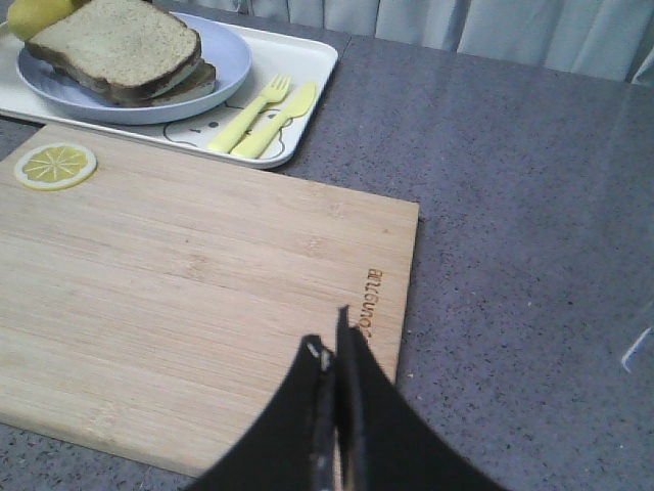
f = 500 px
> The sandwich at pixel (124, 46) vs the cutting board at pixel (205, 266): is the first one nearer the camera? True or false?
false
